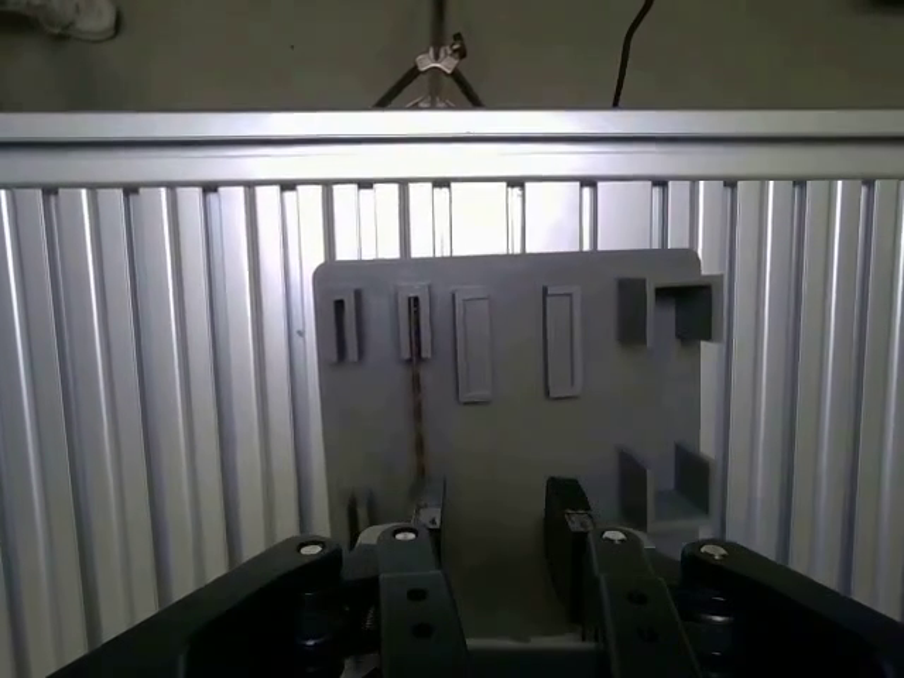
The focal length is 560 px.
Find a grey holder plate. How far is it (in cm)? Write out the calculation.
Pixel: (560, 367)
Edges: (326, 452), (698, 438)
Apparent size = √((698 - 326)² + (452 - 438)²) = 372 px
Real size ≈ 20.4 cm
Depth = focal length · real size / apparent size = 560 · 20.4 / 372 = 30.7 cm
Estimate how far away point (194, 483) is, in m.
0.300
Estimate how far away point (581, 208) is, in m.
0.299
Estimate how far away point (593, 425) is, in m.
0.304
